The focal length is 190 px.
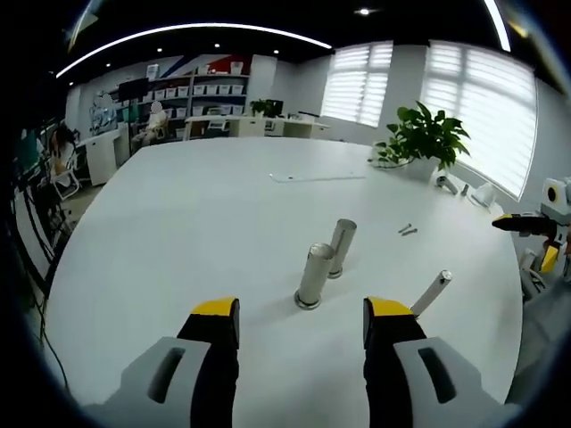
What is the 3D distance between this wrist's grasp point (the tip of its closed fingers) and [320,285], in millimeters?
39

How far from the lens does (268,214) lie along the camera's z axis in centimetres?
28.9

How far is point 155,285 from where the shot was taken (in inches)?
5.64

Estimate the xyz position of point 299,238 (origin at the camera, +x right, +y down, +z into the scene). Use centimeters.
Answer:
(0.1, 2.8, 25.0)

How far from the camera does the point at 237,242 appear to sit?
223 mm

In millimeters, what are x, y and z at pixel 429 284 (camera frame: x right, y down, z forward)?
(176, 90, 197)

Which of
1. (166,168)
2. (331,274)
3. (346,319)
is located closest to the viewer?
(346,319)

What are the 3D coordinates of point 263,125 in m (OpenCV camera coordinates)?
(-0.522, -1.390, 2.585)

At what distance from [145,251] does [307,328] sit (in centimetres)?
20.5

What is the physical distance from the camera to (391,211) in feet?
1.203

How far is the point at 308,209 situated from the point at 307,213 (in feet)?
0.054

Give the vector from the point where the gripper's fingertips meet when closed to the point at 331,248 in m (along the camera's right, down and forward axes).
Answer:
(0.022, -0.035, 0.026)

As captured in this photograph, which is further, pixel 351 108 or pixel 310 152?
pixel 351 108

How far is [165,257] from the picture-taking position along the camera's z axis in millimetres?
178

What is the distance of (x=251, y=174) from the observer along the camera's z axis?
0.425m

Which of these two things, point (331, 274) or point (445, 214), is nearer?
point (331, 274)

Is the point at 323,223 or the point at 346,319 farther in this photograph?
the point at 323,223

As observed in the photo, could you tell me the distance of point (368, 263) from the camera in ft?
0.738

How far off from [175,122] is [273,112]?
268.4 centimetres

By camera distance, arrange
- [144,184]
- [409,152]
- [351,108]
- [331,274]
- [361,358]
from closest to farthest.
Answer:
[361,358] < [331,274] < [144,184] < [409,152] < [351,108]

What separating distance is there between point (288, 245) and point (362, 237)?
115mm

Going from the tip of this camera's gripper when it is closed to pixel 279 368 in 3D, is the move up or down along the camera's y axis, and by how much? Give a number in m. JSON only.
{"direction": "down", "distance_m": 0.056}

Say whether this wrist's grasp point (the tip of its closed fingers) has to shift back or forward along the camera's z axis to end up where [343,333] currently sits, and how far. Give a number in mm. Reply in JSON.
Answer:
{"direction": "forward", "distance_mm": 25}

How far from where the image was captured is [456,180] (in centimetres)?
107.9

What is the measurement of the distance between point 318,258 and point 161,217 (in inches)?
9.89

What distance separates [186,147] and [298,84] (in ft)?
17.025

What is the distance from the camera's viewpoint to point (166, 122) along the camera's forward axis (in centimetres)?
298.1
